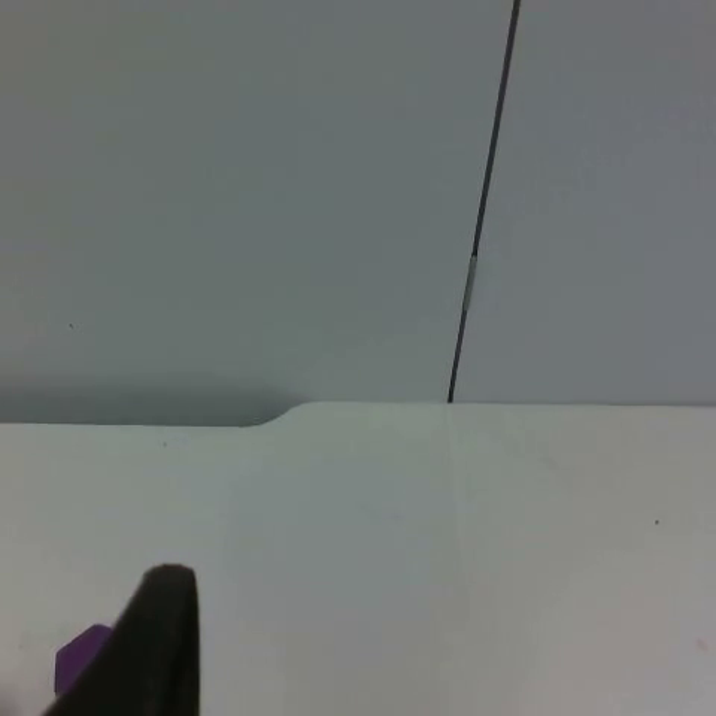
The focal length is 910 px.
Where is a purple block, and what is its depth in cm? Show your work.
Pixel: (75, 657)
Edge pixels: (54, 681), (101, 625)
Size in pixels = sqrt((101 - 54)^2 + (681 - 625)^2) = 73 px
True size ≈ 4.5 cm
Depth = focal length * true size / size in pixels = 910 * 4.5 / 73 = 56.1 cm
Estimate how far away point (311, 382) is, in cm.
72.7
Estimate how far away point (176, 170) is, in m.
0.596
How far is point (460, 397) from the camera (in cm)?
72.5
